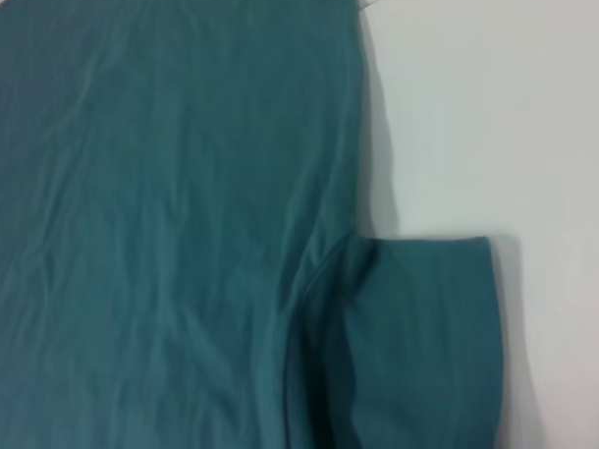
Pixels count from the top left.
Q: Give the depth of the surface at (146,248) relative to the camera.
A: 36 cm
Q: how far away is the surface at (387,202) from the camera in this shot
A: 28 cm
Q: camera to the surface at (136,147) distance pls
A: 41 cm
Q: How far from the camera would you say the surface at (423,146) is?
A: 29 cm
Q: does the camera sit more than 10 cm from the surface at (531,154)
Reply YES or NO.
A: YES
Q: What is the true 3D distance from the surface at (146,248) to the surface at (531,154)?
A: 22 cm
Q: Less than 60 cm from the camera: is that where the surface at (284,377) is? Reply YES or NO.
A: YES
Q: Determine whether the surface at (303,246) is located at a distance greater than 20 cm from the camera. Reply YES or NO.
A: YES
